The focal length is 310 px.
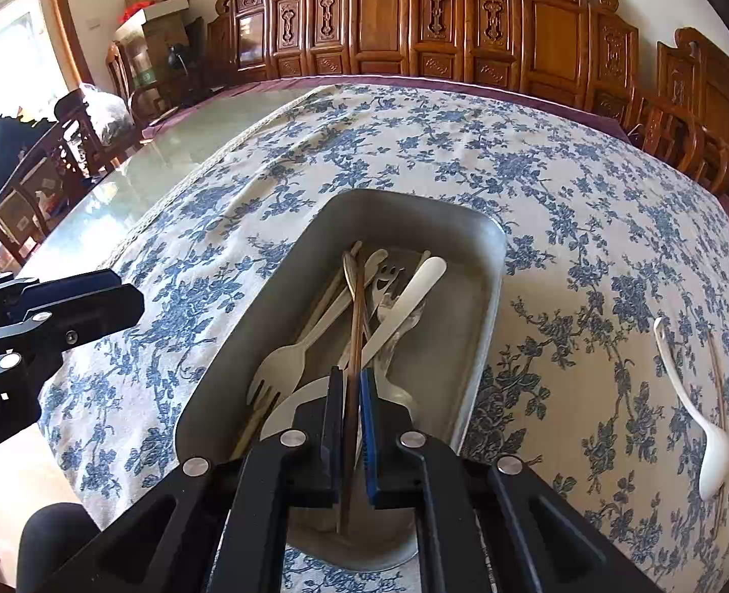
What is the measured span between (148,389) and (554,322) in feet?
1.01

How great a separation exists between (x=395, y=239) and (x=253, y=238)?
0.13m

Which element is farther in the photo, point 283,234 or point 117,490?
point 283,234

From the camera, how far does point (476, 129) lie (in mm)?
397

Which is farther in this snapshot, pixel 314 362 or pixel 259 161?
pixel 259 161

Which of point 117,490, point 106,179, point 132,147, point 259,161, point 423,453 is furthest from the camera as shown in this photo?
point 132,147

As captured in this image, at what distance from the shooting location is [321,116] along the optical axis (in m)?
0.47

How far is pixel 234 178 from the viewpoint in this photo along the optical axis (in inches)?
14.22

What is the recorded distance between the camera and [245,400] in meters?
0.17

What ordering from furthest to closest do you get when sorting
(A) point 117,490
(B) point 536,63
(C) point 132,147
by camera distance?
1. (C) point 132,147
2. (B) point 536,63
3. (A) point 117,490

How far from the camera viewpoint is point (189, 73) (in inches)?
45.27

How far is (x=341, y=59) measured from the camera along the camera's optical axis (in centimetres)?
107.9

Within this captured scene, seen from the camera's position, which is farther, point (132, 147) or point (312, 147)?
point (132, 147)

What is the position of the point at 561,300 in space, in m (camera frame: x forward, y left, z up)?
(0.208, -0.153, -0.002)

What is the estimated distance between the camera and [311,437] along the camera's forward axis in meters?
0.08

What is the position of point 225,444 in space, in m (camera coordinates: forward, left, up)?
(0.150, 0.078, -0.084)

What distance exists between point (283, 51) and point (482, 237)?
155.7 centimetres

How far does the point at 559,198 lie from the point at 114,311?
37.7cm

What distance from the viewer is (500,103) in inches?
18.79

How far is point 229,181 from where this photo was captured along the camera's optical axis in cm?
35.8

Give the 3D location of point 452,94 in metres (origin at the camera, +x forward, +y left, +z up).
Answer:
(0.510, -0.180, 0.402)

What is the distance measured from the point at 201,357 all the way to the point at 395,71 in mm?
1307

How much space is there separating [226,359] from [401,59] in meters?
1.33
